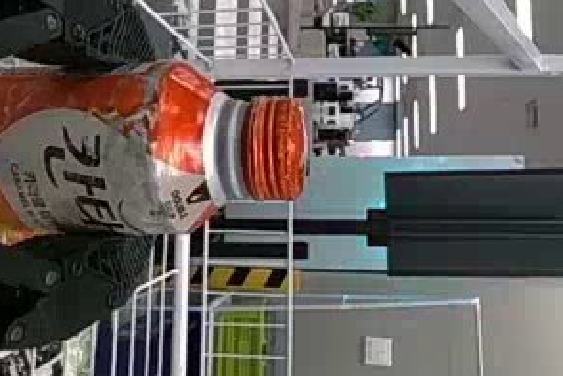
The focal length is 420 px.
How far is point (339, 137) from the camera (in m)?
8.451
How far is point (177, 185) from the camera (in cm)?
12.9
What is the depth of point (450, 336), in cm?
186.7
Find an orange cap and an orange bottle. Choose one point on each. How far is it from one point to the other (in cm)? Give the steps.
Orange cap: pixel (276, 148), depth ~ 13.5 cm
Orange bottle: pixel (64, 152), depth ~ 13.1 cm
Difference across the image ~ 6.8 cm
Depth difference = 13.5 - 13.1 = 0.4 cm
Distance = sqrt(difference across the image**2 + depth difference**2) = sqrt(6.8**2 + 0.4**2) = 6.8 cm
